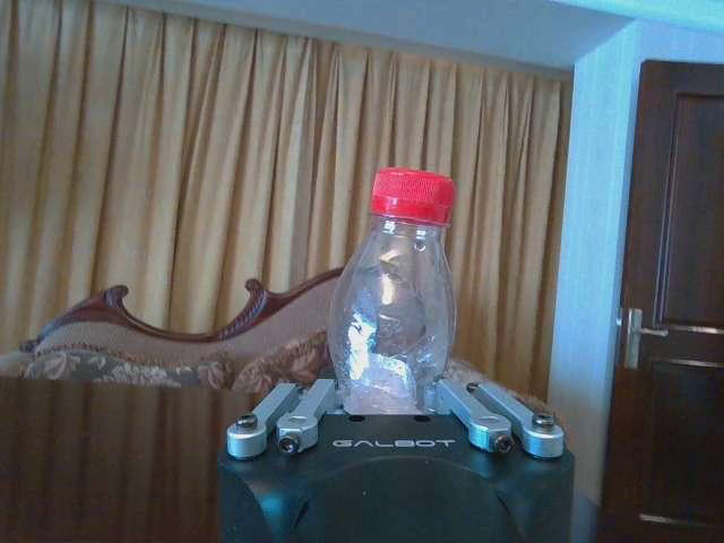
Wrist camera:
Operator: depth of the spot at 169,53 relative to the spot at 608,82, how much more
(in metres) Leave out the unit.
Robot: 0.33
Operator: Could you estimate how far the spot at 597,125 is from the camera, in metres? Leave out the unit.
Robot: 2.11
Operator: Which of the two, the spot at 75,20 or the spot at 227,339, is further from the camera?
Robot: spot at 75,20
